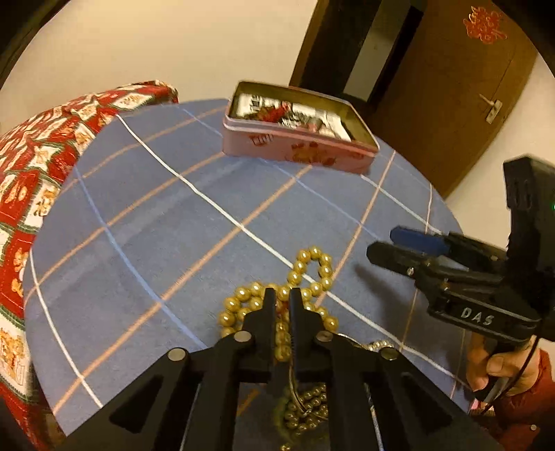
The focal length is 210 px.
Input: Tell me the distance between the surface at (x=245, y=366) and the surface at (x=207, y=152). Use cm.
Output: 22.6cm
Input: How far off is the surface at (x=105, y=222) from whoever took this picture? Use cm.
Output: 14.1cm
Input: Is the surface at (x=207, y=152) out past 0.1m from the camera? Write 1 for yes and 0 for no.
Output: 1
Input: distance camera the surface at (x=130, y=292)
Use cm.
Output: 12.2cm
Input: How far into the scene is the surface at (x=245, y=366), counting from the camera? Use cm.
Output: 6.6cm
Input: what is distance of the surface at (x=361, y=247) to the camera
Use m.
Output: 0.197m
